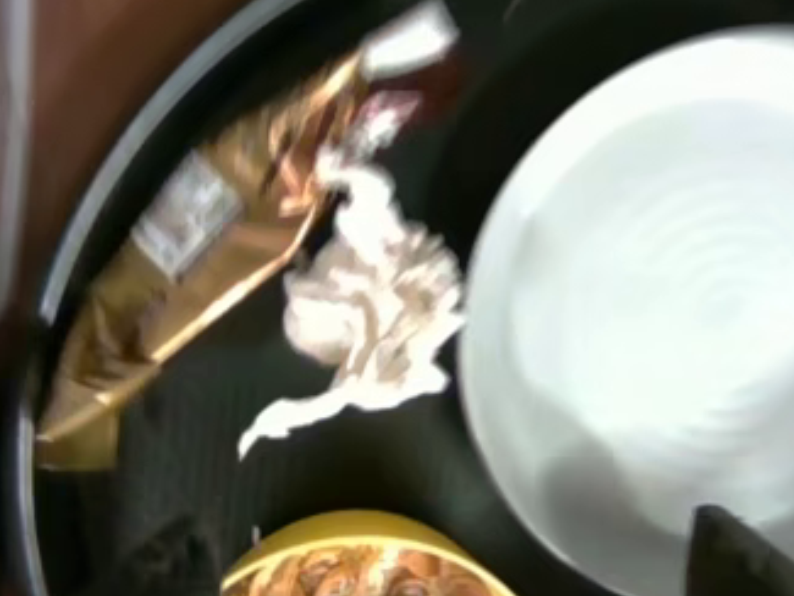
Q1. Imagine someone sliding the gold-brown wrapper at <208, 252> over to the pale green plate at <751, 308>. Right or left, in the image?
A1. right

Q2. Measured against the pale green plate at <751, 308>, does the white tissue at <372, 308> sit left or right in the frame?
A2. left

